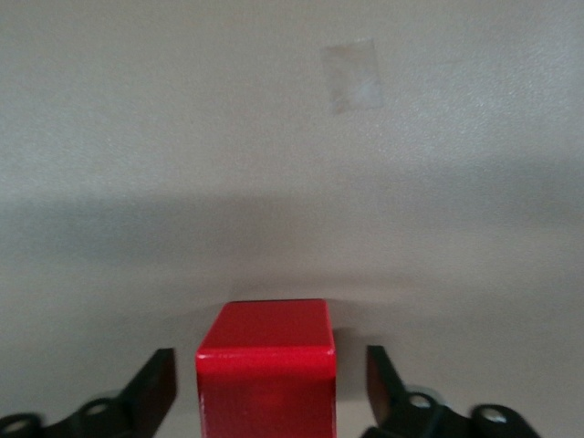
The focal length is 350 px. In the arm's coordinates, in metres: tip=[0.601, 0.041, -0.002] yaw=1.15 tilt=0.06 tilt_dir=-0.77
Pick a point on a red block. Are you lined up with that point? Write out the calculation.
Red block: at (266, 365)
Where the gripper would land: (272, 356)
Gap right in the picture ≈ 0.001 m
Gap up in the picture ≈ 0.019 m, ignoring height (the point only appears below the landing spot because of the viewpoint)
Picture right, in the arm's axes = (cos(yaw), sin(yaw)) = (cos(1.15), sin(1.15)) = (0.408, 0.913)
Picture up, in the arm's axes = (-sin(yaw), cos(yaw)) = (-0.913, 0.408)
Move = gap right · picture right + gap up · picture up = 0.001 · (0.408, 0.913) + 0.019 · (-0.913, 0.408) = (-0.017, 0.009) m
New position = tip + move = (0.601, 0.041) + (-0.017, 0.009) = (0.584, 0.050) m
Length of the move = √((-0.017)² + 0.009²) = 0.019 m
Lined up (within 0.02 m)? 0.019 < 0.02, so yes
